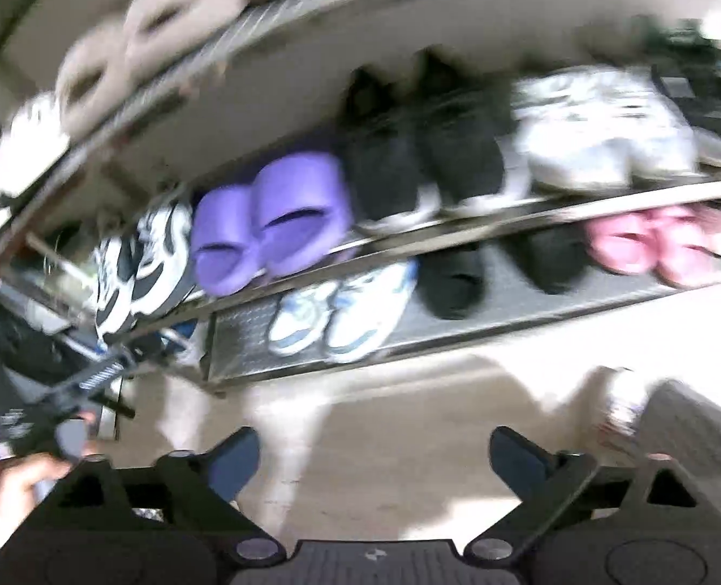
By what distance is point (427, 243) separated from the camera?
0.42 metres

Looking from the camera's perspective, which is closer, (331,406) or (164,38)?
(164,38)

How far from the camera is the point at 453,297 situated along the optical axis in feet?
2.07

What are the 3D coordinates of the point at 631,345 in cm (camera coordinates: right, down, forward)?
(44.8, 7.7, 54.6)

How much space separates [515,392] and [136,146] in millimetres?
785

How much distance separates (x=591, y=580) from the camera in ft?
0.12

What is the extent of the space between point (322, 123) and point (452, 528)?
0.67m

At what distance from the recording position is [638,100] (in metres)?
0.32

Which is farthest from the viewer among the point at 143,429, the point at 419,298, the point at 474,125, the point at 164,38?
the point at 143,429

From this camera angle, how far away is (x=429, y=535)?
523 mm

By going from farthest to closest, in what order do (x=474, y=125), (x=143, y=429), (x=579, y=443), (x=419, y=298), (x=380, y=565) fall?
(x=143, y=429) → (x=419, y=298) → (x=579, y=443) → (x=474, y=125) → (x=380, y=565)

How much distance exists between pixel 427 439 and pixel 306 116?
1.840 ft

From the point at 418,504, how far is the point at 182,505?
58.8 cm

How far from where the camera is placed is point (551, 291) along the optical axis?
571 millimetres

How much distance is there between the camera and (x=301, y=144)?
623 millimetres

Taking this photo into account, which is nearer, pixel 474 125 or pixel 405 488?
pixel 474 125

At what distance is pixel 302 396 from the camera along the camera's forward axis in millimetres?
747

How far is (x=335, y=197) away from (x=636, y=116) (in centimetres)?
35.8

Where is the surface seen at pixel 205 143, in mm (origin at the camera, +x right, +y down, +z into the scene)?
(-270, -265, 624)

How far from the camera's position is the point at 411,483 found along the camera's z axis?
1.904ft

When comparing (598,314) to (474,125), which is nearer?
(474,125)

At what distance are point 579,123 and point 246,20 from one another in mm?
344

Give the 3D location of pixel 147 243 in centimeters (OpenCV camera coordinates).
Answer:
(-31.3, -7.9, 52.5)
